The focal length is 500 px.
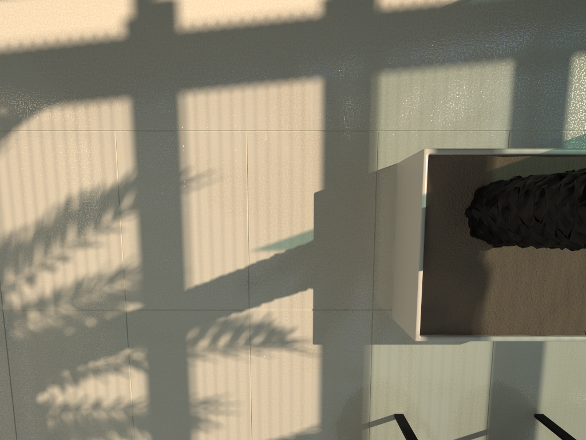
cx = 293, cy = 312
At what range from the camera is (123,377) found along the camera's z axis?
341cm

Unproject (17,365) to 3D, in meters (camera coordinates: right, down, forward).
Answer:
(-1.87, 0.36, 3.39)

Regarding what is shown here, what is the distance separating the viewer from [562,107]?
3088 millimetres

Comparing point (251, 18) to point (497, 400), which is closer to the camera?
point (251, 18)

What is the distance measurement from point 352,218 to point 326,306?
0.60m

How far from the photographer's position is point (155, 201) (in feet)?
10.5

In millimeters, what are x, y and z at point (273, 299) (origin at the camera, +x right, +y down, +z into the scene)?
(-127, -86, 3308)

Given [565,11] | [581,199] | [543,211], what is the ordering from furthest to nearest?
[565,11] > [543,211] > [581,199]

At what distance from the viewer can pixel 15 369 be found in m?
3.40

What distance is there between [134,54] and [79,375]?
82.3 inches

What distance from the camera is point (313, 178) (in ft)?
10.4

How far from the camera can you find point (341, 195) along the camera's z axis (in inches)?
125

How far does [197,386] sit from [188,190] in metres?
1.31

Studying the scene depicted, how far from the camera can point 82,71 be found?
305 cm

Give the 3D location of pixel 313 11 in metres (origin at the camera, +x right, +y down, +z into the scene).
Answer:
(0.12, -1.80, 2.99)

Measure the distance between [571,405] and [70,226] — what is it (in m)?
3.58

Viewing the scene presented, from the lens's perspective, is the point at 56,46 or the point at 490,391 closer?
the point at 56,46

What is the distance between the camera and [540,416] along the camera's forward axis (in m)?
3.41

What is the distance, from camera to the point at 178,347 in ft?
11.1

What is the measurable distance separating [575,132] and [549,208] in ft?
5.63

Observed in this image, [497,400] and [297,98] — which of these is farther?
[497,400]

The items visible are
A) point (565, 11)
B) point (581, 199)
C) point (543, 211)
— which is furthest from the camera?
point (565, 11)

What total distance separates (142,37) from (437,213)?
206cm
